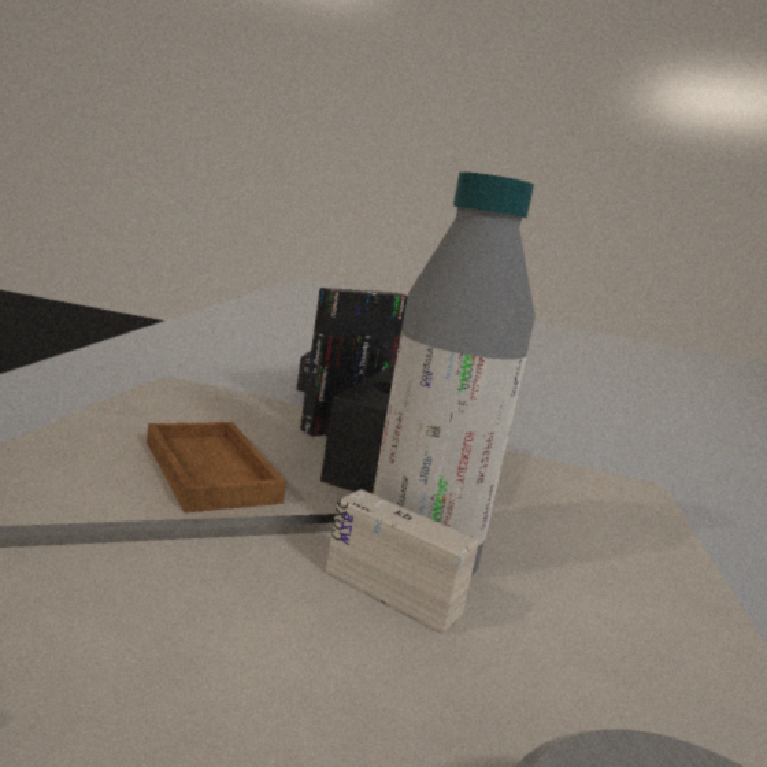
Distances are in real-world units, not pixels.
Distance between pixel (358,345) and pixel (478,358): 7.1 inches
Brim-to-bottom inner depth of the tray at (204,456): 0.3 inches
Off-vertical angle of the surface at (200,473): 90°
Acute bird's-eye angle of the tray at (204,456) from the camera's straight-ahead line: 33°
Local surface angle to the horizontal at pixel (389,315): 90°
